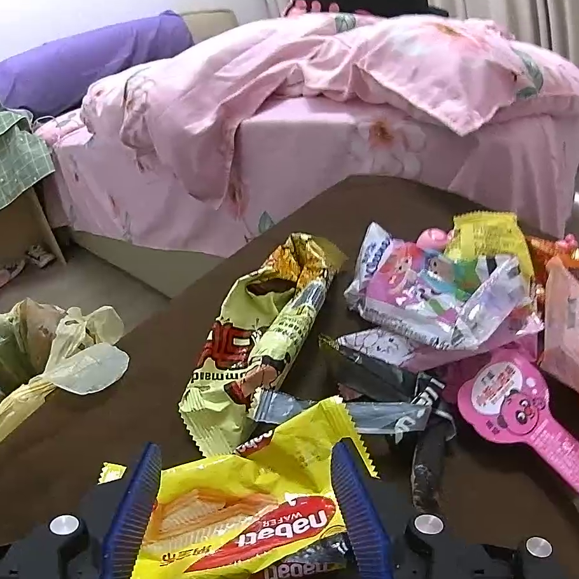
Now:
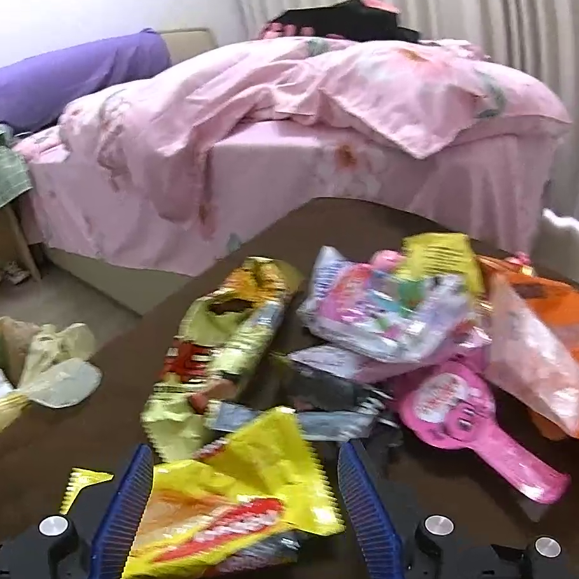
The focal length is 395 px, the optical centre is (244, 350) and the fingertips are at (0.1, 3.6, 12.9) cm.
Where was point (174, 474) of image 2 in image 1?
[213, 470]
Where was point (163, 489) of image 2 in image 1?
[200, 487]
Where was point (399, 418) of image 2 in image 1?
[454, 410]
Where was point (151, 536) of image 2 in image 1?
[187, 538]
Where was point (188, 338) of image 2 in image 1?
[227, 321]
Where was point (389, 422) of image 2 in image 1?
[443, 413]
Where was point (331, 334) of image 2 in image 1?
[381, 318]
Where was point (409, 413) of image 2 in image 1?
[465, 404]
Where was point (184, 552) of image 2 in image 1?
[224, 558]
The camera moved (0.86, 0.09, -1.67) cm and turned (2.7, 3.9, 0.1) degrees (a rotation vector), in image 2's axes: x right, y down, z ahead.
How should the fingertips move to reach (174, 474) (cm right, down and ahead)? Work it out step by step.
Same point in image 1: (213, 470)
Lens distortion: too large to triangulate
Estimated depth ~ 17.0 cm
Right of the camera ~ -3.1 cm
Down from the camera ~ 5.6 cm
Offset = (right, down, depth) - fingertips = (-3.1, 5.6, 17.0) - (0.1, 3.6, 12.9) = (-3.2, 2.0, 4.1) cm
Between the fingers? no
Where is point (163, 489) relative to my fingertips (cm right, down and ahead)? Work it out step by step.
Same point in image 1: (200, 487)
Lens distortion: too large to triangulate
Estimated depth ~ 16.8 cm
Right of the camera ~ -3.6 cm
Down from the camera ~ 6.3 cm
Offset = (right, down, depth) - fingertips = (-3.6, 6.3, 16.8) - (0.1, 3.6, 12.9) = (-3.7, 2.7, 3.9) cm
Between the fingers? no
